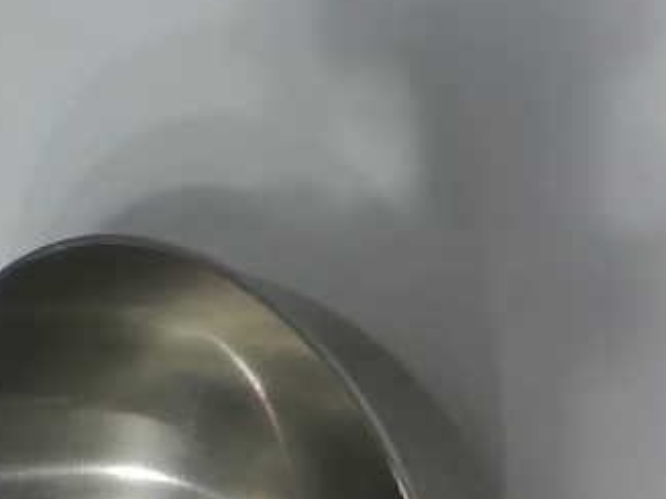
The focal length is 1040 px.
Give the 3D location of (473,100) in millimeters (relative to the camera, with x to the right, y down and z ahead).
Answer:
(41, -44, 308)

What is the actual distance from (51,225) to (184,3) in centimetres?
9.8

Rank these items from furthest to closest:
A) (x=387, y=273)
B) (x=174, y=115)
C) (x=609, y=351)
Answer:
(x=174, y=115) > (x=387, y=273) > (x=609, y=351)

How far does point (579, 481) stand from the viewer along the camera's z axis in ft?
0.923

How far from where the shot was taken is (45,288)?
0.972 feet

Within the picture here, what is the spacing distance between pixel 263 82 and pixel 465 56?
0.074m

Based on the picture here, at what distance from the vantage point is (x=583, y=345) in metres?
0.284

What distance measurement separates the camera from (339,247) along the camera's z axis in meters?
0.330

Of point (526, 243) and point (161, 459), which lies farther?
point (161, 459)

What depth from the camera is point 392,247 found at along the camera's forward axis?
319 mm

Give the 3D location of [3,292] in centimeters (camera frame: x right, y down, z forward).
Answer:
(-8.9, 1.2, 29.2)

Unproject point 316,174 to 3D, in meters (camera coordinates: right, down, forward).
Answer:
(-0.005, -0.024, 0.337)

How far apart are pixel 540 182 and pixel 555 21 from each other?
1.78 inches

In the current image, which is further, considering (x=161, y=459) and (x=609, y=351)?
(x=161, y=459)

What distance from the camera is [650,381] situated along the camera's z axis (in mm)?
273

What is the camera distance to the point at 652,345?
27.3cm

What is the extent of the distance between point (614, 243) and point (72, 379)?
170 mm

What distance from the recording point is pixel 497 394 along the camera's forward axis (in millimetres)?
296

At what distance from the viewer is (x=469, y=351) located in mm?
303

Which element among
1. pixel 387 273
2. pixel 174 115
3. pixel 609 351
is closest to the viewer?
pixel 609 351

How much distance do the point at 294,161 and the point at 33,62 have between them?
13.0 centimetres

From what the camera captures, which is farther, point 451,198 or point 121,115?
point 121,115

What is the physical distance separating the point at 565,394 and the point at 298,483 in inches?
3.67
